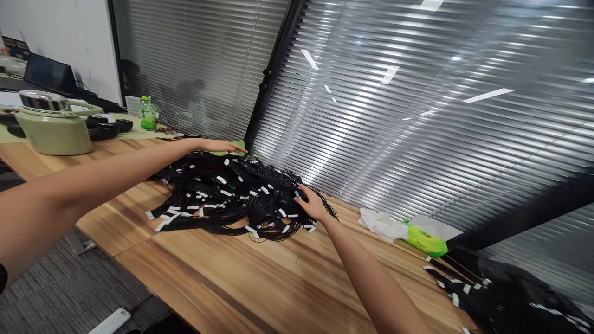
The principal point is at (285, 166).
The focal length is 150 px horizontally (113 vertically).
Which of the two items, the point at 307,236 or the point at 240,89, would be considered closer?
the point at 307,236

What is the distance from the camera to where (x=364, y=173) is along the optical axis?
2621 mm

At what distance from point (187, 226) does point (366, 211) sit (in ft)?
1.955

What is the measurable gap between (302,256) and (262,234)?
0.390 ft

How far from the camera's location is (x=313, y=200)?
1.429 ft

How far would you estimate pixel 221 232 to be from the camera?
0.354m

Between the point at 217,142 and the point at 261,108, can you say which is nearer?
the point at 217,142

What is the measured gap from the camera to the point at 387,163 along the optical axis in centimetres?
317.4

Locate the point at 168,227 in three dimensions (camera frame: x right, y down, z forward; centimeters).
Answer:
(-25.9, 18.1, 32.4)

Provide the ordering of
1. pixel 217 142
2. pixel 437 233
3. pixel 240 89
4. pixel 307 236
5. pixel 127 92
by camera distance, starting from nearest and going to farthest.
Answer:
pixel 217 142, pixel 307 236, pixel 437 233, pixel 240 89, pixel 127 92

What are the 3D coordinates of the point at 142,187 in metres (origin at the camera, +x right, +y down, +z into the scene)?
(-0.403, 0.082, 0.411)

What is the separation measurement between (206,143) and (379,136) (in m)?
4.887

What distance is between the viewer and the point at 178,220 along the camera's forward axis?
1.123 feet

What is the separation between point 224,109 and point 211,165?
56.0 cm

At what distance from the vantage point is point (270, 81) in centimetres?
61.4

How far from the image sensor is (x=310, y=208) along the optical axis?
0.407 m

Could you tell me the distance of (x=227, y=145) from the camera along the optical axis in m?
0.399

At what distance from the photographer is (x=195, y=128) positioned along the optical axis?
3.001 ft

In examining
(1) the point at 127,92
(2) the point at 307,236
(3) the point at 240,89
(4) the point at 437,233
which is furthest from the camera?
(1) the point at 127,92

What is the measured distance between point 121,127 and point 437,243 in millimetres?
1434

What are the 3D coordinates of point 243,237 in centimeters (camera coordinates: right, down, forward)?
(-10.3, 23.0, 35.5)

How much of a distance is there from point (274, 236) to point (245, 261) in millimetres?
97

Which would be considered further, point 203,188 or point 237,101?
point 237,101
